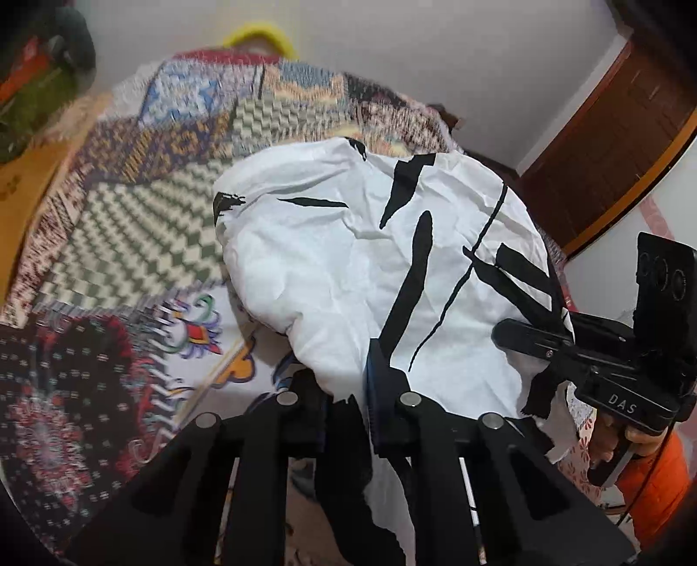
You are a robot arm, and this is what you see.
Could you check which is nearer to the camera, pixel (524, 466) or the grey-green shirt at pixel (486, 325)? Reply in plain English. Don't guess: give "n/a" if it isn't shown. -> n/a
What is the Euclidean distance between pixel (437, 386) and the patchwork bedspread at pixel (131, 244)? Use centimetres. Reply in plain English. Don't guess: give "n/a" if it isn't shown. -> Somewhere around 29.7 cm.
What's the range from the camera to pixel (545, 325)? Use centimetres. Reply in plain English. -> That's 14.2 cm.
